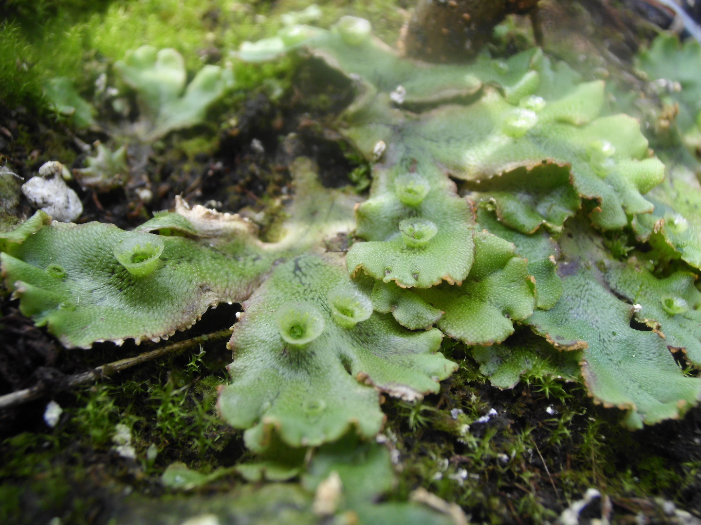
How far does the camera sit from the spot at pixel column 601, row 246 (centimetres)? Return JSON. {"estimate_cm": 7.1}
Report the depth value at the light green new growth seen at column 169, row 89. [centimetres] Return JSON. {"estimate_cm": 8.2}
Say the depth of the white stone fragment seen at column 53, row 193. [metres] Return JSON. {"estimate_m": 0.067}
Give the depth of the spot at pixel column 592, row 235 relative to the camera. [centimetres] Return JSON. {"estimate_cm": 7.1}
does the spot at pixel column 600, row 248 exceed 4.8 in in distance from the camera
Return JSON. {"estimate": false}
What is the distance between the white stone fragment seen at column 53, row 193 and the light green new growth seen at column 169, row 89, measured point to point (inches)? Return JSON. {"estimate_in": 1.0}
